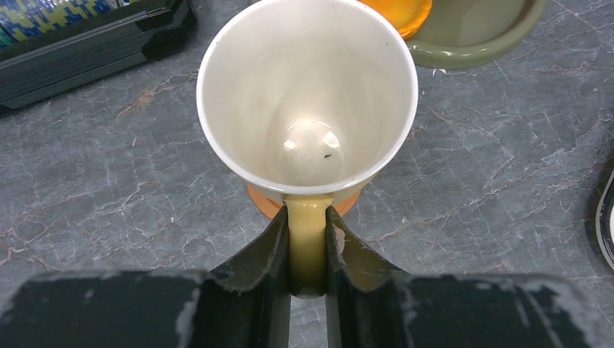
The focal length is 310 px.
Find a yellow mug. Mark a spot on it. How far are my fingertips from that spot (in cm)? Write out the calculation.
Where the fingertips would meet: at (307, 214), depth: about 14.9 cm
Yellow mug: at (308, 86), depth: about 15.6 cm
Forward = object depth - fingertip depth = 15.6 - 14.9 = 0.7 cm
Right of the fingertips: about 0.0 cm
Down from the fingertips: about -6.3 cm
Straight-line distance = sqrt(forward^2 + right^2 + down^2) = sqrt(0.7^2 + 0.0^2 + (-6.3)^2) = 6.3 cm
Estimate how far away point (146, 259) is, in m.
0.231
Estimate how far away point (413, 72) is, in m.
0.112
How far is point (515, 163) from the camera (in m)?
0.238
